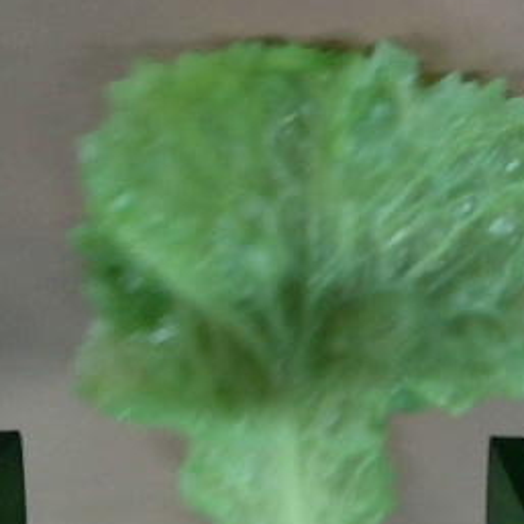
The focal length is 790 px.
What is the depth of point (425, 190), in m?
0.154
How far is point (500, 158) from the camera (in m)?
0.153
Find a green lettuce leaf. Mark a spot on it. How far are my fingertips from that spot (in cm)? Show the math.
Where the fingertips would meet: at (262, 453), depth ≈ 16.4 cm
Green lettuce leaf: at (341, 266), depth ≈ 15.9 cm
Forward = object depth − fingertip depth = 15.9 − 16.4 = -0.5 cm
Right of the fingertips ≈ 1.6 cm
Down from the fingertips ≈ -4.0 cm
Total distance = √(forward² + right² + down²) = √((-0.5)² + 1.6² + (-4.0)²) = 4.3 cm
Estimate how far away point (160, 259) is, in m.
0.156
